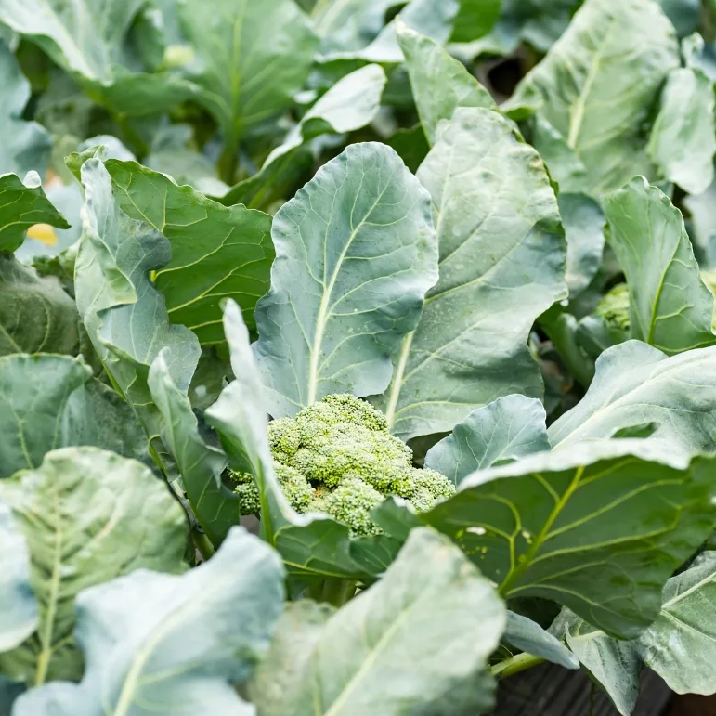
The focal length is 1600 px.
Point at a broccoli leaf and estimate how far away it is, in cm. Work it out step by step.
Pixel: (480, 278)
Endpoints: (449, 429), (507, 122)
Size in the image = sqrt((507 - 449)**2 + (429 - 122)**2) = 312 px
Physical size ~ 21.6 cm
Depth = focal length * physical size / size in the image = 1600 * 21.6 / 312 = 110.8 cm
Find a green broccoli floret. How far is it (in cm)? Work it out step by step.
Pixel: (342, 465)
Endpoints: (228, 472), (451, 483)
Size in the image = sqrt((451 - 228)**2 + (483 - 472)**2) = 223 px
Physical size ~ 13.7 cm
Depth = focal length * physical size / size in the image = 1600 * 13.7 / 223 = 98.3 cm
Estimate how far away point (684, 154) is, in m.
1.268
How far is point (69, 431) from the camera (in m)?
0.945
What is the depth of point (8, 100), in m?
1.242
